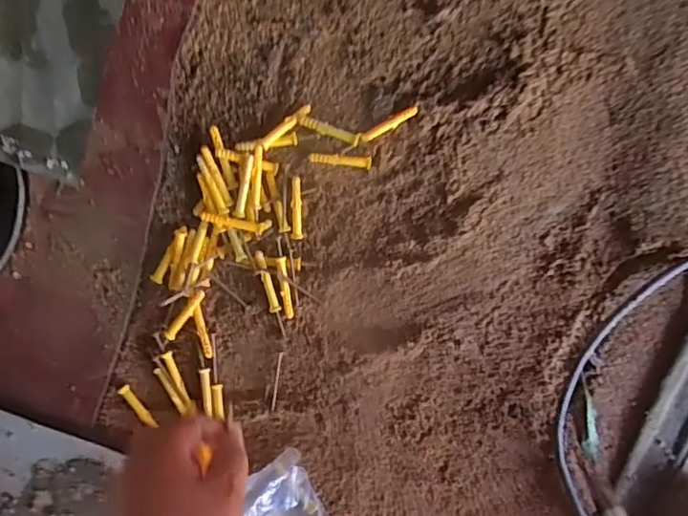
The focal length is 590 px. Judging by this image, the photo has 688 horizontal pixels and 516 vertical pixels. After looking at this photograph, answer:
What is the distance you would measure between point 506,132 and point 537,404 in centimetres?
25.4

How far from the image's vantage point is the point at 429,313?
0.553 meters

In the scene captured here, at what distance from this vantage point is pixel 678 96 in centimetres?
52.9

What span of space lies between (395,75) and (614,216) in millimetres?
238

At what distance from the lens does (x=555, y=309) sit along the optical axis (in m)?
0.545

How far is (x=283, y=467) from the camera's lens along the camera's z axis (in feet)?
1.786

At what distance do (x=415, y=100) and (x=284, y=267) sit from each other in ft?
0.629

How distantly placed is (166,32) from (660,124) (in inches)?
17.71

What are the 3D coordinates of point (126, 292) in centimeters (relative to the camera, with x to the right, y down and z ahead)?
(-20.1, 3.2, 54.6)

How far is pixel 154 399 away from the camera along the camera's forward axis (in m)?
0.558

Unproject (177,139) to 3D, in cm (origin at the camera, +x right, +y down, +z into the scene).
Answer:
(-15.0, -10.7, 53.2)

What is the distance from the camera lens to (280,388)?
1.809ft

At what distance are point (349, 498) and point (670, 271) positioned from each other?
358mm

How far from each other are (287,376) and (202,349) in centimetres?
8.3

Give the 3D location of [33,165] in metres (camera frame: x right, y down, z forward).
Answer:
(-0.275, -0.082, 0.522)

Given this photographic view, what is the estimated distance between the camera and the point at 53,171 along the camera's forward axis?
52.5 cm

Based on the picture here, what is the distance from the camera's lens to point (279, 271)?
0.533 m

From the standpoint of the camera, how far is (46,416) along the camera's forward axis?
1.747 feet
